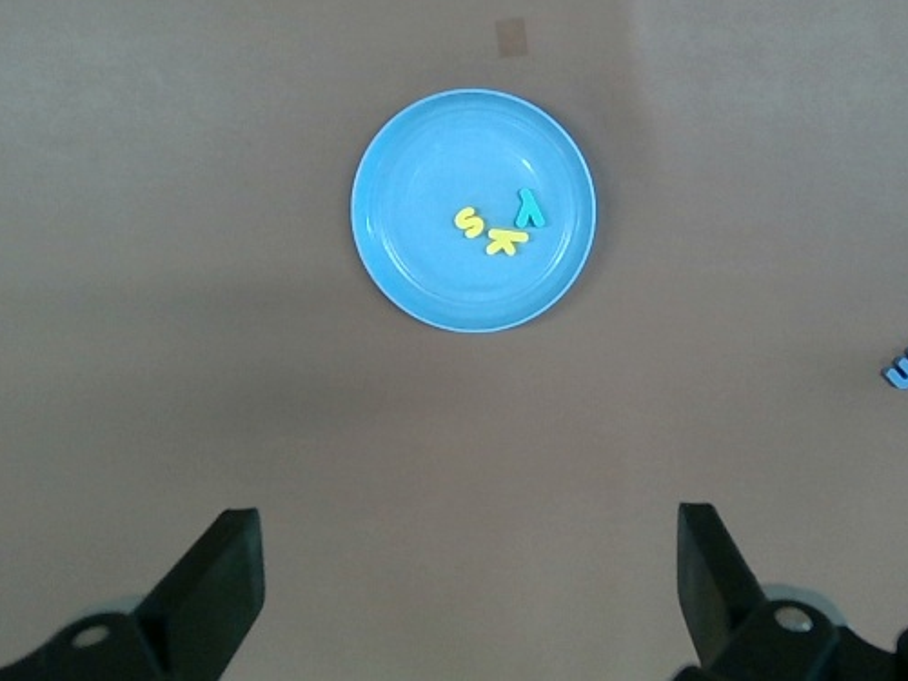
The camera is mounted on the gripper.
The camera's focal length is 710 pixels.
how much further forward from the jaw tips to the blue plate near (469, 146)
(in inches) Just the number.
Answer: 16.9
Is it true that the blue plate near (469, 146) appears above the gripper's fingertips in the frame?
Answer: yes
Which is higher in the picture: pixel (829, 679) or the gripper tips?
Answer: the gripper tips
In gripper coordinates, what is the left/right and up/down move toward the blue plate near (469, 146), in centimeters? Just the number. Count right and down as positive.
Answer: (-3.0, -11.3)
